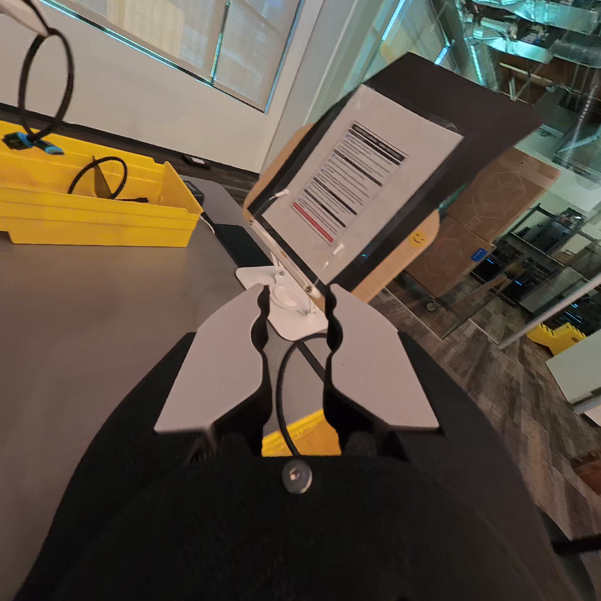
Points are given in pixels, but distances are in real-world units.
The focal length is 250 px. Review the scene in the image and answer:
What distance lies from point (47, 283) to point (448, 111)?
2.183ft

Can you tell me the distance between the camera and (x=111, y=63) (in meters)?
2.043

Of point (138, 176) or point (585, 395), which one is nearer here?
point (138, 176)

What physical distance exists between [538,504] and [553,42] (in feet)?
14.547

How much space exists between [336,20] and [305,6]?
0.336 metres

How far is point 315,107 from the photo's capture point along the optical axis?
10.414 feet

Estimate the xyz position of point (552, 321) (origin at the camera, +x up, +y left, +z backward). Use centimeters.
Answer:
(-37.9, -458.7, -458.7)

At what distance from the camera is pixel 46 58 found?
6.008 ft

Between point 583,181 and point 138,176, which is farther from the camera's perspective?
point 583,181

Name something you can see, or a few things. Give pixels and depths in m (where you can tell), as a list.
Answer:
- sign holder [357, 182]: 0.421 m
- thin black cable [280, 383]
- grey table [97, 309]: 0.378 m

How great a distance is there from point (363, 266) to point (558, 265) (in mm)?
6758

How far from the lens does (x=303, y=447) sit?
0.371 metres

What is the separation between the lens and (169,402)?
69 mm

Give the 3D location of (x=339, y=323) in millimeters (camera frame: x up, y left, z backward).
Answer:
(-9, -15, -99)

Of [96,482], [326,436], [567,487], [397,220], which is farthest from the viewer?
[567,487]

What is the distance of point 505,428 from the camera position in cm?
196.8

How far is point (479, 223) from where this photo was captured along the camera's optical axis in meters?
2.485

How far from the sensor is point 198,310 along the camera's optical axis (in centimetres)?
46.8
